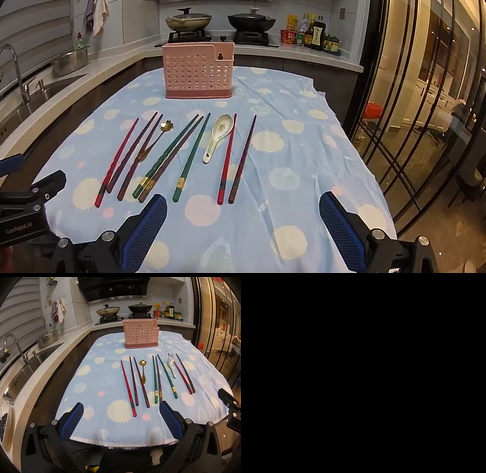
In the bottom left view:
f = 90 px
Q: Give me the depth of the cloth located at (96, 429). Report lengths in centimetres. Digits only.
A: 18.1
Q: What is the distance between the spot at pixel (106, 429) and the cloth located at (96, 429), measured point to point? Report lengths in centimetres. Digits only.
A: 2.4
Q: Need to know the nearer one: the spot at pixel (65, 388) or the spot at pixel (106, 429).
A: spot at pixel (106, 429)
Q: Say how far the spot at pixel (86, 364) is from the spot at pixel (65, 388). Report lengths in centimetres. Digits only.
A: 20.7
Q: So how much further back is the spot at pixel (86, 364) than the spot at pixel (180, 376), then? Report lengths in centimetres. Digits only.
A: 11.6
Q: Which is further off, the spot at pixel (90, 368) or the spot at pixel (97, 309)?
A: spot at pixel (97, 309)
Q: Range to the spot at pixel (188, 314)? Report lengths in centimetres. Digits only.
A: 81.1
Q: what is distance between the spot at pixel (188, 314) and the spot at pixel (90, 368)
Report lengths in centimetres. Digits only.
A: 140.8
